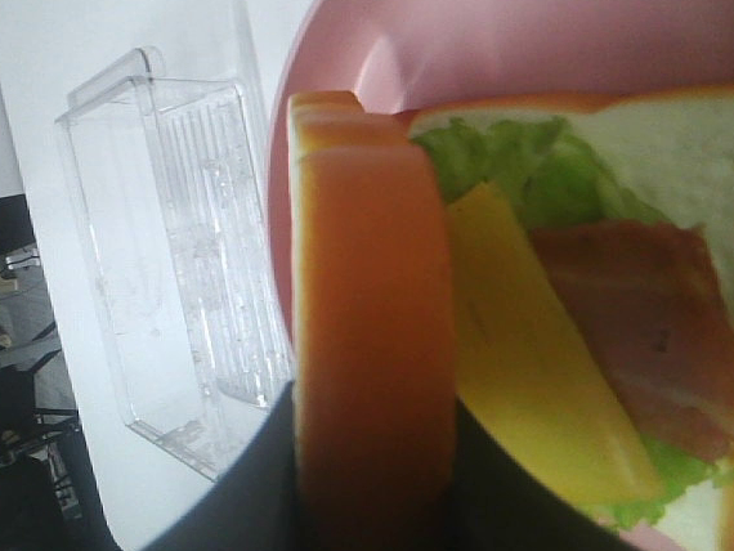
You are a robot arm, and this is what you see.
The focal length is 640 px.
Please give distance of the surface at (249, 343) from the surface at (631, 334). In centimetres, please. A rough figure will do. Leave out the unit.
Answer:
24
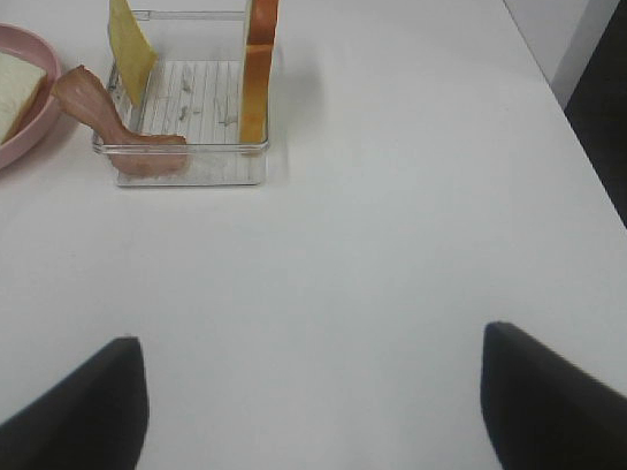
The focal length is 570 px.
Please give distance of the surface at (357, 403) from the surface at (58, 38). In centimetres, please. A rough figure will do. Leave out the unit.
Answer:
47
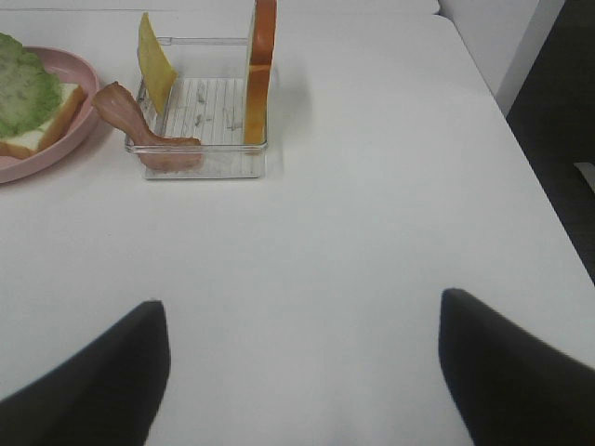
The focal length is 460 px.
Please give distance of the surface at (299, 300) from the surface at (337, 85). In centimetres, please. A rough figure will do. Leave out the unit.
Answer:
30
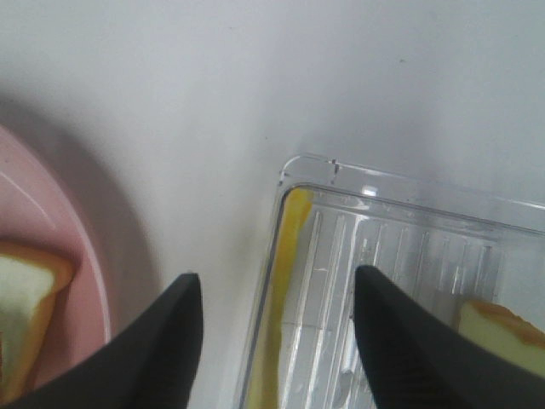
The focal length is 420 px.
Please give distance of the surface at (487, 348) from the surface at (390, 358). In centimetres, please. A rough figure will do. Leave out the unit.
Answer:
12
